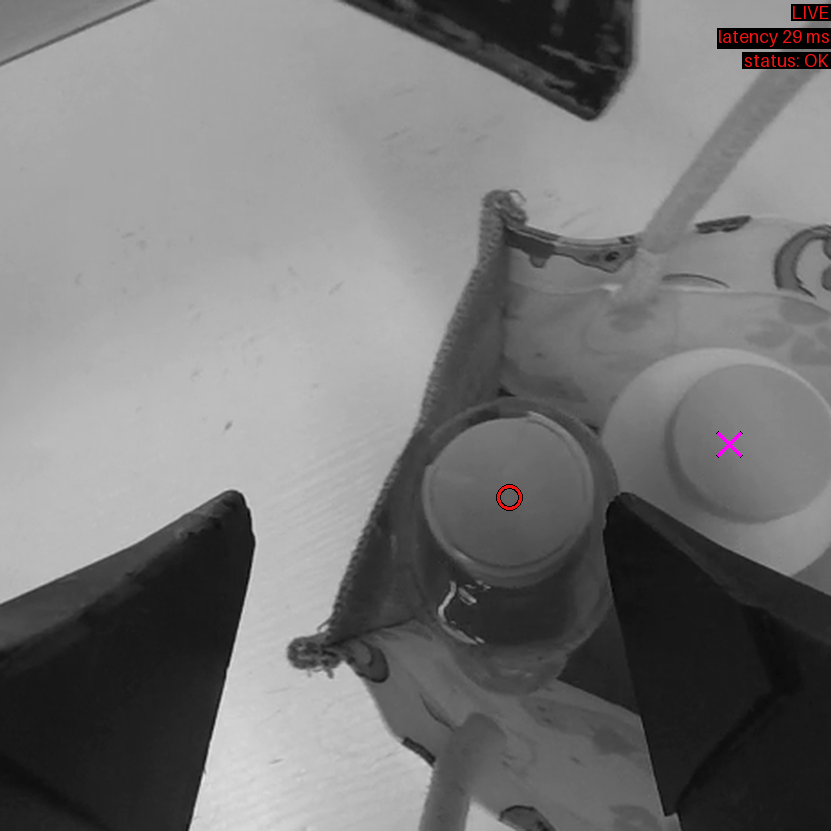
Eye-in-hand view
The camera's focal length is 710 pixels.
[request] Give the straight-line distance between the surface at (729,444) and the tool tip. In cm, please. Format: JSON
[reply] {"result_cm": 7.6}
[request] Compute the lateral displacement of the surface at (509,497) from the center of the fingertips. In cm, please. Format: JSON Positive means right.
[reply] {"right_cm": 1.5}
